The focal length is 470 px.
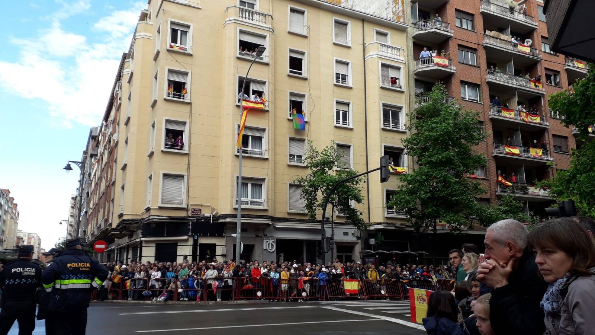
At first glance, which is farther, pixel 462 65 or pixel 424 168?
pixel 462 65

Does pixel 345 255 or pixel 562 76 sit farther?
pixel 562 76

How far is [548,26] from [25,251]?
8986 mm

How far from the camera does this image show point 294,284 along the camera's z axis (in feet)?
65.3

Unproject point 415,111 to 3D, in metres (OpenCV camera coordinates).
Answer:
(7.30, -3.47, 29.19)

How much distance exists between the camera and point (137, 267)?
20.9 meters

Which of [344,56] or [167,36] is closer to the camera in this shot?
[167,36]

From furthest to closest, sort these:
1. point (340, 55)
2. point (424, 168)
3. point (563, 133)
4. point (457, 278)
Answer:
1. point (563, 133)
2. point (340, 55)
3. point (424, 168)
4. point (457, 278)

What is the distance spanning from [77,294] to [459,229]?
2381 cm

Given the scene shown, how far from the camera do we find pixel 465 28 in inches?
1383

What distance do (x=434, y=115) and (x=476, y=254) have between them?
23473 mm

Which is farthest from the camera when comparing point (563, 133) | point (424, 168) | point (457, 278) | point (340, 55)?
point (563, 133)

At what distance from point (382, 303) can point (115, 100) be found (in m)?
34.2

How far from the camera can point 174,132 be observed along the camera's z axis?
2662 cm

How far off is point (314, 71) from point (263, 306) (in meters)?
17.9

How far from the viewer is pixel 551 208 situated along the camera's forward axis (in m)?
8.10

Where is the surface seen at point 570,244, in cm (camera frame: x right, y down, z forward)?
(155, 44, 269)

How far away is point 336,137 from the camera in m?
30.1

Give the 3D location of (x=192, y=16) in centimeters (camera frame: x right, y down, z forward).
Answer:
(-612, -876, 2750)

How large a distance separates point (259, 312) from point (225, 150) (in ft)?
45.5

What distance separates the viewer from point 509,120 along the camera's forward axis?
1348 inches

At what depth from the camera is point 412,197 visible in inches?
1049

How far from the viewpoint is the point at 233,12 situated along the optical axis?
91.1ft
